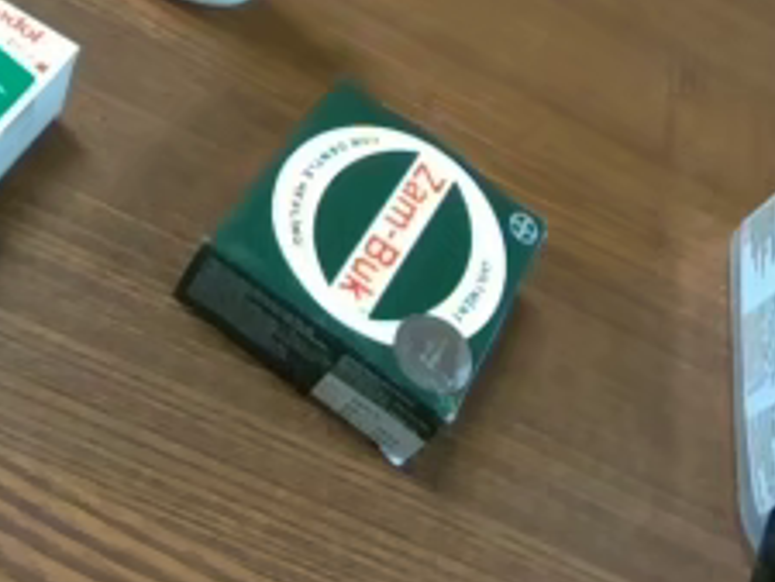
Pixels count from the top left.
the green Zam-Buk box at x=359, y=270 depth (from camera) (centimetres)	24
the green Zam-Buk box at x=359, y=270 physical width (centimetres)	6
